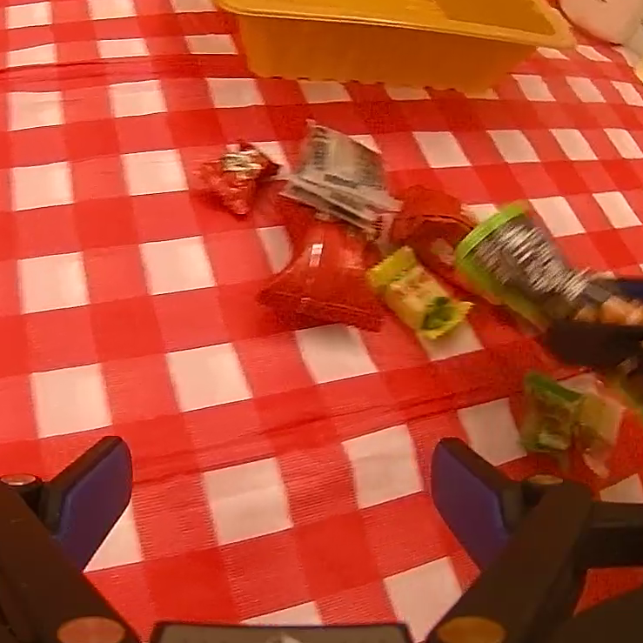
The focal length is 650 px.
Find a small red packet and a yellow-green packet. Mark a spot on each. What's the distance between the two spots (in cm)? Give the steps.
Small red packet: at (235, 176), depth ≈ 30.0 cm
Yellow-green packet: at (418, 298), depth ≈ 28.6 cm
Offset in the image plane ≈ 10.0 cm
Depth offset = 30.0 - 28.6 = 1.4 cm
Total distance = sqrt(offset in the image plane^2 + depth offset^2) = sqrt(10.0^2 + 1.4^2) = 10.1 cm
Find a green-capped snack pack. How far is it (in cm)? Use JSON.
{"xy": [518, 254], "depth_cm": 24.1}
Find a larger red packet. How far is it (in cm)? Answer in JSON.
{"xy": [322, 280], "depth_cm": 26.1}
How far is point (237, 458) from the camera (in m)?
0.234
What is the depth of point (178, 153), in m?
0.321
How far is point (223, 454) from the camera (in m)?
0.234
